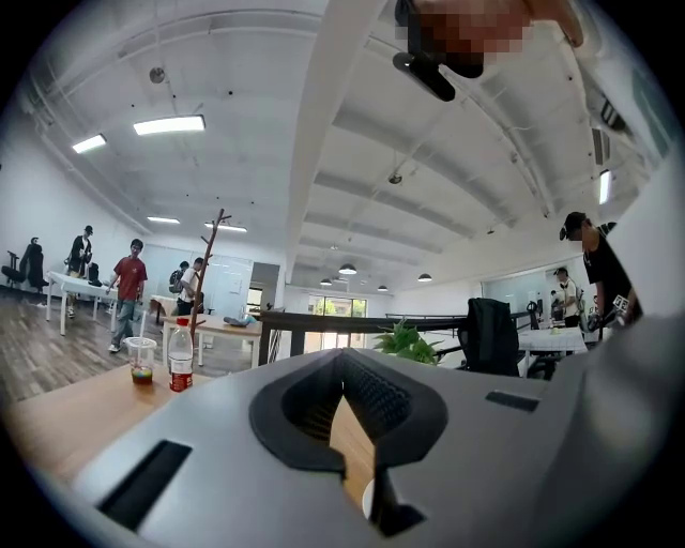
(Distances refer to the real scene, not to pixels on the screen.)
the spot at column 473, row 239 distance from the spot at column 239, row 323: 7.4 metres
the spot at column 341, row 186 distance from the spot at column 402, row 212: 2.0 metres
the spot at column 348, row 319 distance from the spot at column 195, row 238: 6.4 metres
